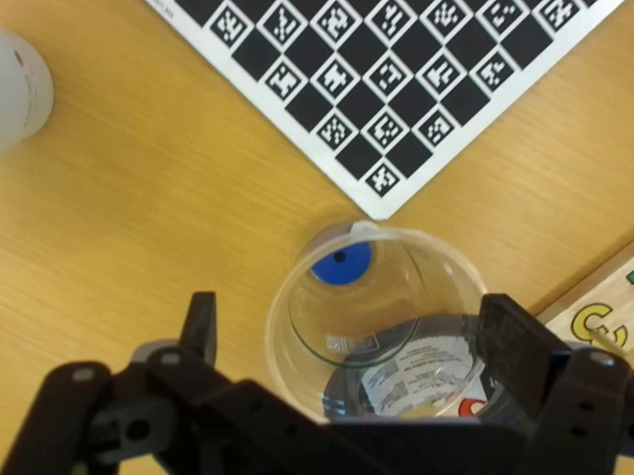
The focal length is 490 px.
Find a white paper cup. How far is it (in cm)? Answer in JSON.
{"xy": [2, 94], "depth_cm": 20.0}
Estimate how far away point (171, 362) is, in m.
0.11
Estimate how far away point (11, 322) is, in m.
0.32
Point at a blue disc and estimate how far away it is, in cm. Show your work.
Position in the image: (346, 270)
Edge pixels: (317, 278), (372, 254)
Size in the image = √((372 - 317)² + (278 - 254)²) = 60 px
Physical size ≈ 3.7 cm
Distance from the camera = focal length × physical size / size in the image = 490 × 3.7 / 60 = 30.2 cm
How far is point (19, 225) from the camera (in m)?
0.30
